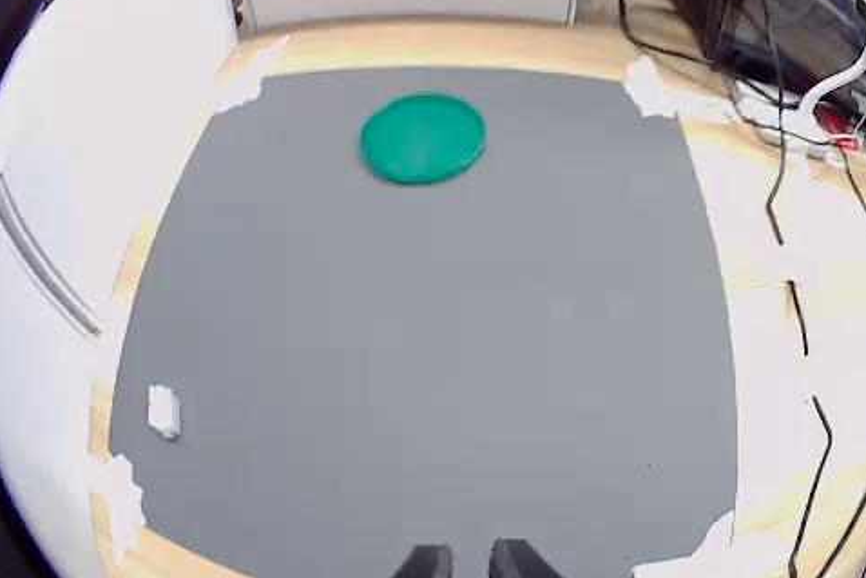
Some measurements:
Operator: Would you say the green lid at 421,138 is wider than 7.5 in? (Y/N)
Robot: N
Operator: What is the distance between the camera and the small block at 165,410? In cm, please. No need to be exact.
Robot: 23 cm or so.
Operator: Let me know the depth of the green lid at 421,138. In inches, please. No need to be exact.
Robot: It's 13 in away.
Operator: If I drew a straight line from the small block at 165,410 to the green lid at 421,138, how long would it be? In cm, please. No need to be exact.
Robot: Around 25 cm.
